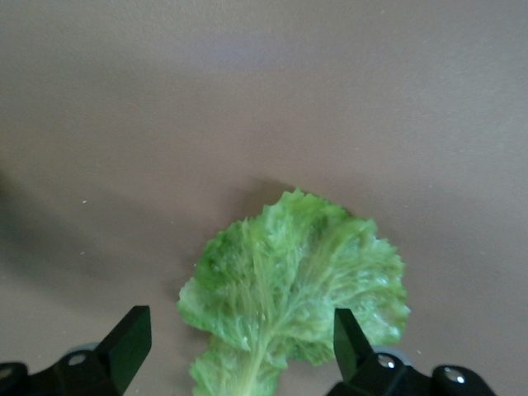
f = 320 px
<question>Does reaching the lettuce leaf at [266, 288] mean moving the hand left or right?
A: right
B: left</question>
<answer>A</answer>
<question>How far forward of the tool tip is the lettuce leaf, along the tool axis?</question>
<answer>1.4 centimeters</answer>
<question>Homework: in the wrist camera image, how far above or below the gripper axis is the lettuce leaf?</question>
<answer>0.9 centimeters up</answer>
